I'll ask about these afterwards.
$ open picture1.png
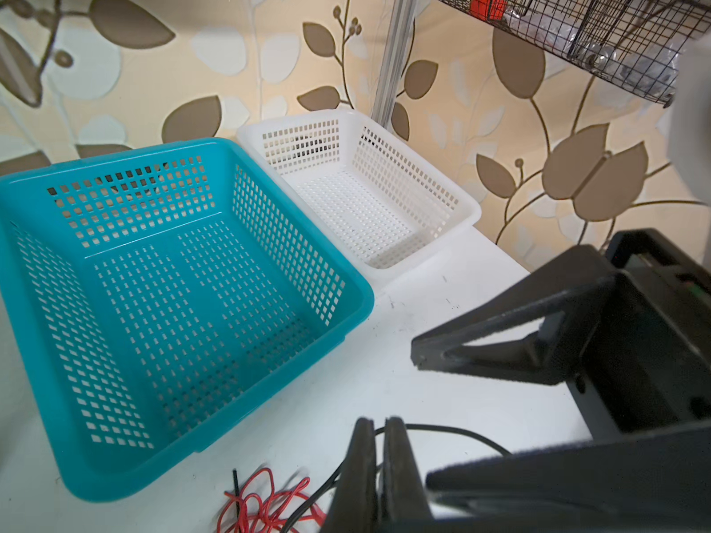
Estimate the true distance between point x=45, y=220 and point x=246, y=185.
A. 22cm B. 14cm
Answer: A
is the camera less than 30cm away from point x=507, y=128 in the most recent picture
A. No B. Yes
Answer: A
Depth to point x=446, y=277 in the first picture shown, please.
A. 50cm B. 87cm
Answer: A
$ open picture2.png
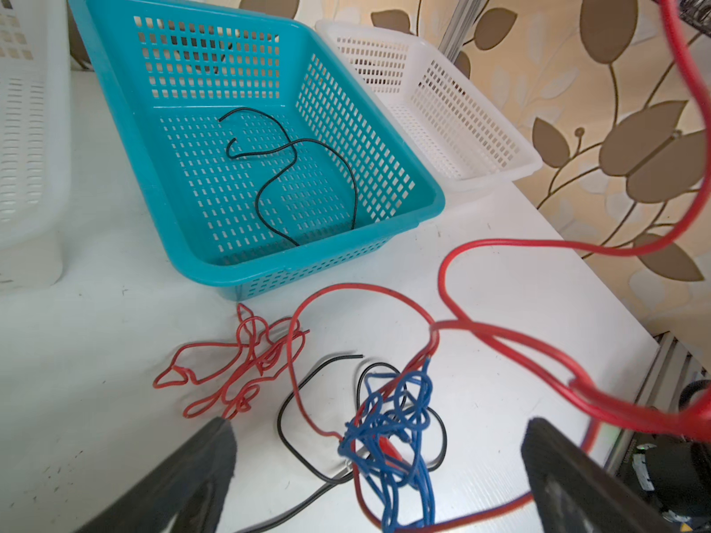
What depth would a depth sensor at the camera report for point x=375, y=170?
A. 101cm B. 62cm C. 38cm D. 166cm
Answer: C
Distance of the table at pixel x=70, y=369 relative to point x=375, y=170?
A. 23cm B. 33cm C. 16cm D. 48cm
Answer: B
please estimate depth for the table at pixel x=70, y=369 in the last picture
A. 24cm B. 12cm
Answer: A
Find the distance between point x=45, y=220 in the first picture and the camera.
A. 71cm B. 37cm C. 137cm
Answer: B
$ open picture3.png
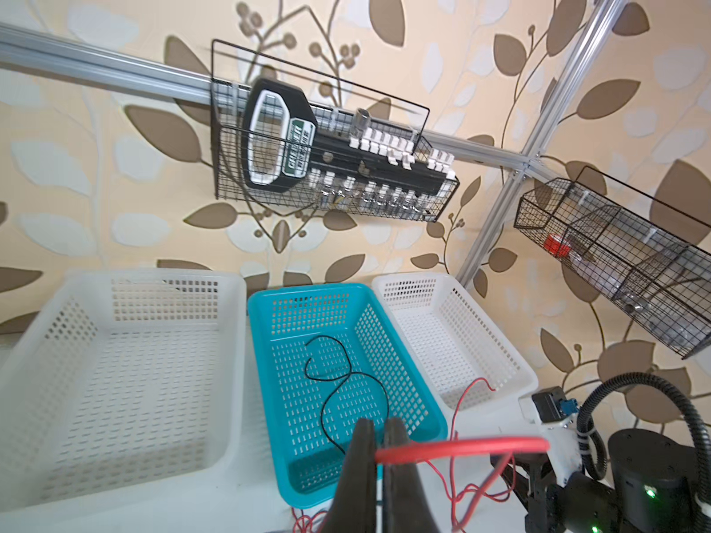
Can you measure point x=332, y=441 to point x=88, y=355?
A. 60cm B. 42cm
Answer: B
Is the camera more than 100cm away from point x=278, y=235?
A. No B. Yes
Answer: A
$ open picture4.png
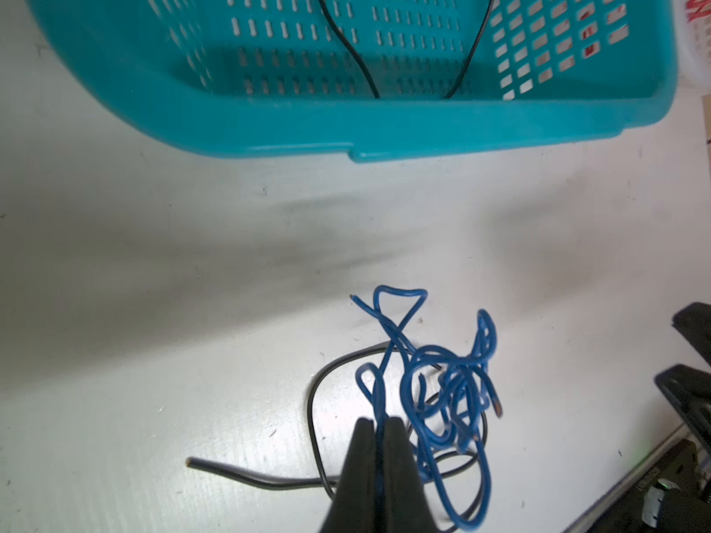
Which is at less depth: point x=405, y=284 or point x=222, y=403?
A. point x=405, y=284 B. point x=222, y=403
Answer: B
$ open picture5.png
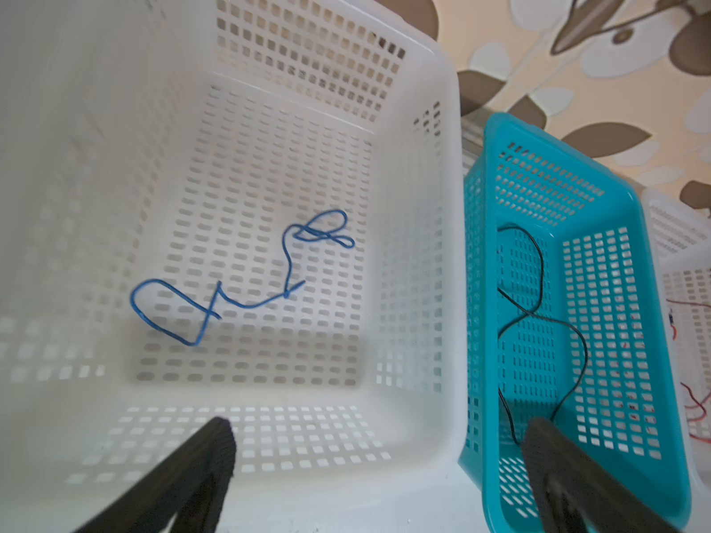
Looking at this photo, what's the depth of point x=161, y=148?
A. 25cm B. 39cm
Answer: A
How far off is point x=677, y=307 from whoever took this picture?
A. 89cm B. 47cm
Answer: B
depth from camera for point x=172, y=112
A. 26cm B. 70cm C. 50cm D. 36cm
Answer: A
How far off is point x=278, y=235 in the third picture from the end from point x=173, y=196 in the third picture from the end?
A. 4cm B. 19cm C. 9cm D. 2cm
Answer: B
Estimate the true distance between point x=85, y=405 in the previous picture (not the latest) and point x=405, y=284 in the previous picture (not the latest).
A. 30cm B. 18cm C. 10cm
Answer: B
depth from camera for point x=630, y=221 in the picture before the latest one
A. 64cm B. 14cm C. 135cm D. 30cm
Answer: D
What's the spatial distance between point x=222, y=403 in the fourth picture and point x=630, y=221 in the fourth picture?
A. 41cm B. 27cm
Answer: A
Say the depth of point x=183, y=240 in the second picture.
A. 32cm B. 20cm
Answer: B
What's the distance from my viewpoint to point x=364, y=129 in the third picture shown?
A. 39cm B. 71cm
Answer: A
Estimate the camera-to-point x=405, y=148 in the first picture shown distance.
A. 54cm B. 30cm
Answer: A
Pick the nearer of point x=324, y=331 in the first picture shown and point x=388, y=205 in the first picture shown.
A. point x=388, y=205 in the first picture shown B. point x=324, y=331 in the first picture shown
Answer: B
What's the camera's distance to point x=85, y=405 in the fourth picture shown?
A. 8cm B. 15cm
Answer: B
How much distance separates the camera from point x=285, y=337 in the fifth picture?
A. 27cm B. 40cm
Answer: A
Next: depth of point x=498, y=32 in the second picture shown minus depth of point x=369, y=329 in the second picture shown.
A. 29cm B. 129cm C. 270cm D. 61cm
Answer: A
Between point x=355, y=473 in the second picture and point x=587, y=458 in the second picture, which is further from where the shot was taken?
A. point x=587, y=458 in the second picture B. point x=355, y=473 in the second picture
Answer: B
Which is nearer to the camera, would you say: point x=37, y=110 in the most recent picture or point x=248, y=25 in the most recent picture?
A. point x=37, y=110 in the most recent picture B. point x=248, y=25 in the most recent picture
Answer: A
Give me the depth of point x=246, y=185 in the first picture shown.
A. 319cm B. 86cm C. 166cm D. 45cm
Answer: D
